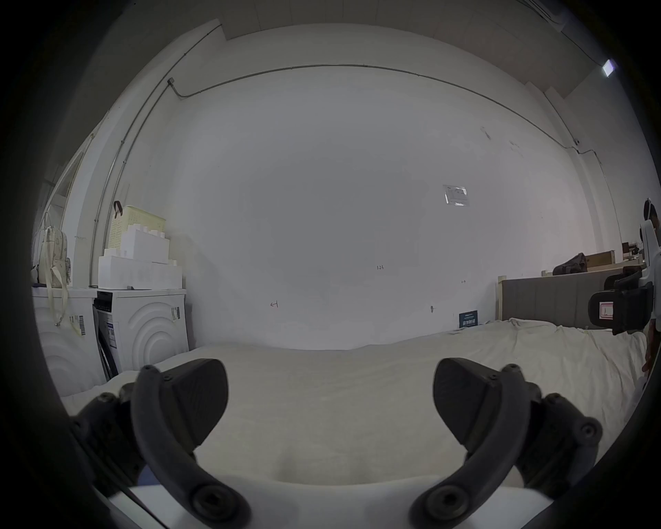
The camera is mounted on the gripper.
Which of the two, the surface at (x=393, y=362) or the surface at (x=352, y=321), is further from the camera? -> surface at (x=352, y=321)
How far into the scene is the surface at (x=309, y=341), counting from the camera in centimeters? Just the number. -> 110.3
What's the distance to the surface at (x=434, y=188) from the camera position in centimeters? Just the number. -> 121.6
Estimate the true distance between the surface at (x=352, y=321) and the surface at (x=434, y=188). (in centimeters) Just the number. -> 108.6
